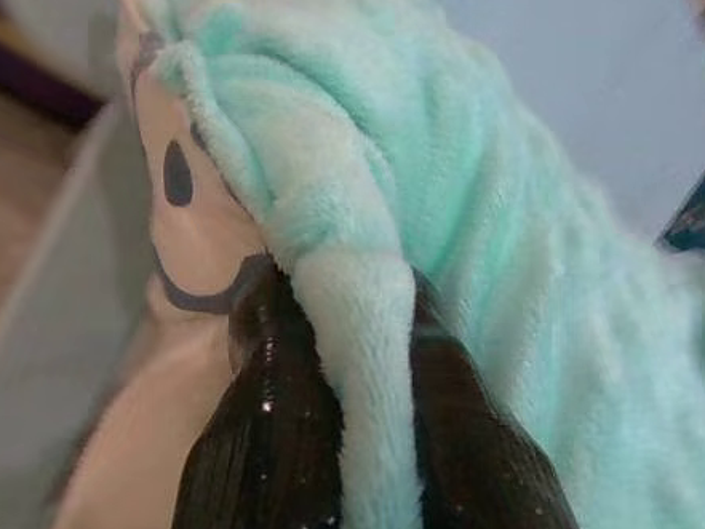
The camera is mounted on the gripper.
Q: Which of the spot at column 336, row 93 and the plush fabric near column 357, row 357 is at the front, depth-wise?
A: The plush fabric near column 357, row 357.
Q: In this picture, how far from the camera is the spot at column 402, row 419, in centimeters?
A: 6.3 cm.
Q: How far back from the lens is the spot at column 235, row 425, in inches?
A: 2.5 in.
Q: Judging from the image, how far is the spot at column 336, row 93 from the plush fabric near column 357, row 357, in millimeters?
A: 53 mm.
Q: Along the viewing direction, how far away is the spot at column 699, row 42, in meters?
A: 0.362 m.
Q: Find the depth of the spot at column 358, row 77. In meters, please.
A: 0.105 m.
